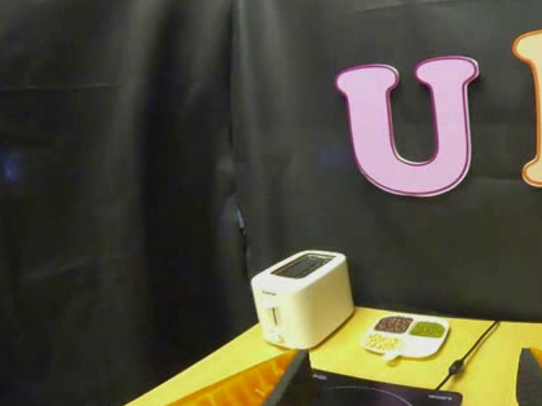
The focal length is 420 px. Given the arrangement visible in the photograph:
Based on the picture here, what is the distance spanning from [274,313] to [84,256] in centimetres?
42.5

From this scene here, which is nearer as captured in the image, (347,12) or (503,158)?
(503,158)

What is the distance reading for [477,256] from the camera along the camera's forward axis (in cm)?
70.0

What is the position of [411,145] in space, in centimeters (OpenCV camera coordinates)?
(25.9, -12.2, 72.9)

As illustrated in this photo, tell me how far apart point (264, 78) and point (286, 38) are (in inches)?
4.62

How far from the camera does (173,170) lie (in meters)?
0.957

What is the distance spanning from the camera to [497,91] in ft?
1.884

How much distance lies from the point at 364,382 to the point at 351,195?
0.439 m

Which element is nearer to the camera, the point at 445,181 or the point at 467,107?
the point at 467,107

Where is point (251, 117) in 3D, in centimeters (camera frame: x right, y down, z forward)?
(-5.3, -22.7, 97.0)

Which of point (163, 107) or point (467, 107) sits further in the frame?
point (163, 107)

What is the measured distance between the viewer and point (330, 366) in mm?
691

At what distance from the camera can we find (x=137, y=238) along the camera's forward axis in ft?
2.973

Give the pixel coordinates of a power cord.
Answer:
[459,362]

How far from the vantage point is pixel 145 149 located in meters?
0.903

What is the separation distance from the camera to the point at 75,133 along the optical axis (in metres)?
0.787

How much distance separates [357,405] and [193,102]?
31.43 inches

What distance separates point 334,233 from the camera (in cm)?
90.1
